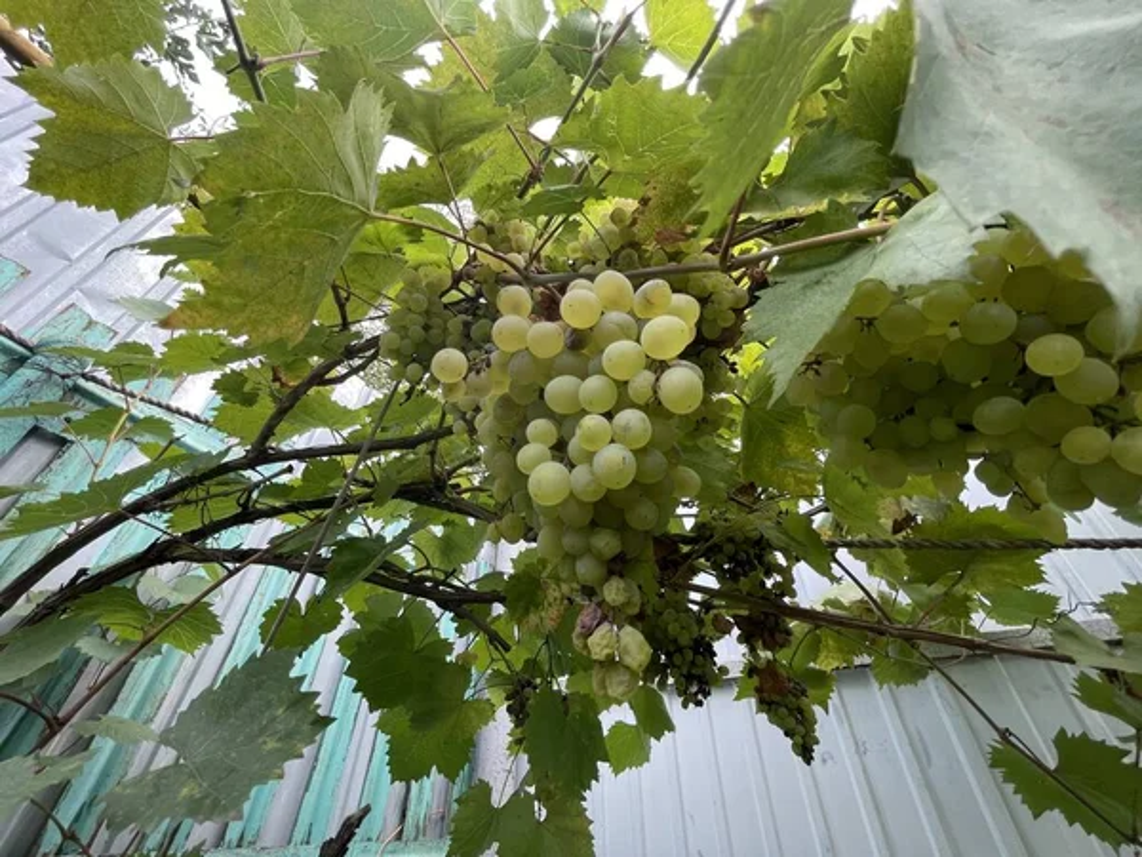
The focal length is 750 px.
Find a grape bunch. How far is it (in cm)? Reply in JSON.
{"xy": [787, 705], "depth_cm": 50.6}
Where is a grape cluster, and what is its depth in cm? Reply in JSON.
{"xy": [429, 326], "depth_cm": 41.3}
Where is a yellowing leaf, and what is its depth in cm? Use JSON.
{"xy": [109, 136], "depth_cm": 39.5}
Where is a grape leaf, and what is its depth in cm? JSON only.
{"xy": [282, 214], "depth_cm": 32.3}
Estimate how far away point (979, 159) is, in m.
0.189
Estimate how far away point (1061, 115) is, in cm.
19.0
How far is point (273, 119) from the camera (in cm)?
30.2
